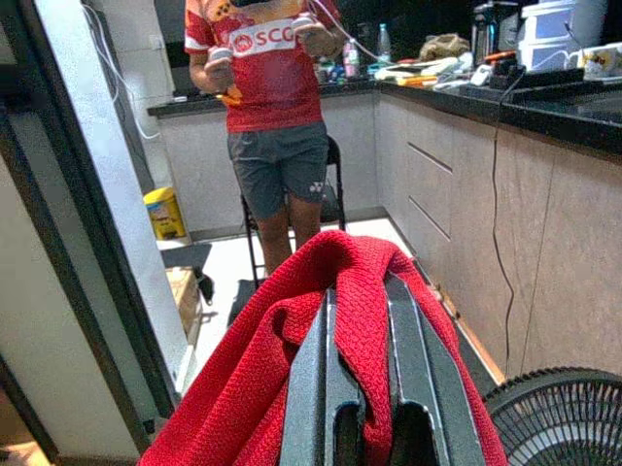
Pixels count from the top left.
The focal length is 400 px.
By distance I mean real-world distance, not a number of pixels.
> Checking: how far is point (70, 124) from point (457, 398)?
94.5 cm
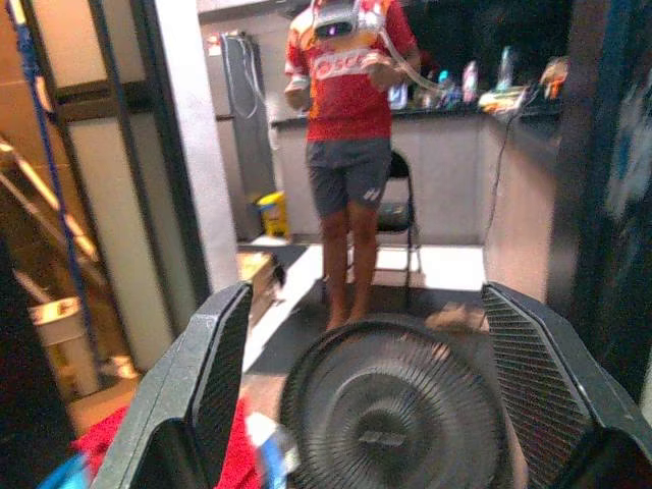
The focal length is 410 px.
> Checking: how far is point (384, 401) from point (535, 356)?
53.0 cm
